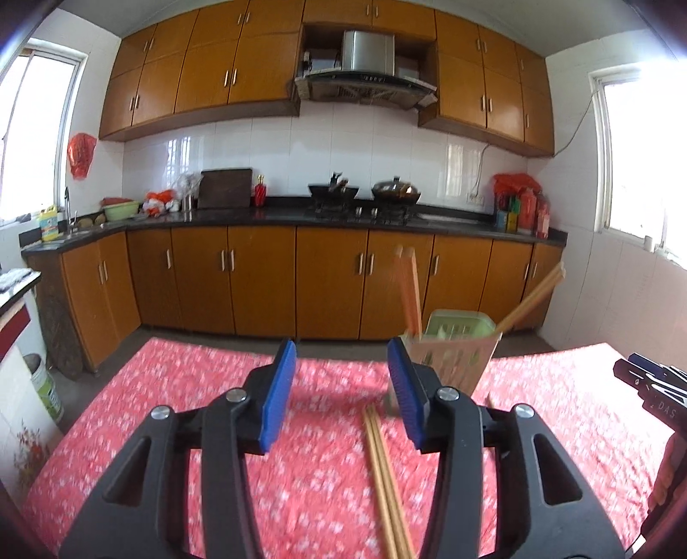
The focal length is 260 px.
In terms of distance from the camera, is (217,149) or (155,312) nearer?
(155,312)

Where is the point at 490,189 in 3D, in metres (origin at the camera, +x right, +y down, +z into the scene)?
(1.204, -0.741, 1.815)

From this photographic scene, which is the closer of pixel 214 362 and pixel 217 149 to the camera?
pixel 214 362

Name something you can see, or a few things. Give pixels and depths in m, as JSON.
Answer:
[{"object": "red floral cloth", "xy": [169, 376], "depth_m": 0.347}]

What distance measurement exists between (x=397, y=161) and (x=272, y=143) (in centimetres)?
89.6

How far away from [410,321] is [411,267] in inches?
2.75

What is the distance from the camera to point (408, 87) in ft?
3.902

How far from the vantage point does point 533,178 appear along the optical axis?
5.589 feet

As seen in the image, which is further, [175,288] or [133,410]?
[175,288]

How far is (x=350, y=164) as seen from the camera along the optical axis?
1.717 metres

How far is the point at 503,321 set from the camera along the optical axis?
27.9cm

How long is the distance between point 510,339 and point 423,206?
119.2 centimetres

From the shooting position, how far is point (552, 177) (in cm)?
147.8

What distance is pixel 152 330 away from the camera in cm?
142.6

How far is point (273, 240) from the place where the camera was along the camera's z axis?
130.7 cm

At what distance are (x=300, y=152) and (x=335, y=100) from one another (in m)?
0.451

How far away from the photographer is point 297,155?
1.673 metres

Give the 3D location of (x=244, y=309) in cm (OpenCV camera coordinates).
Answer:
(-55.7, 16.6, 143.3)
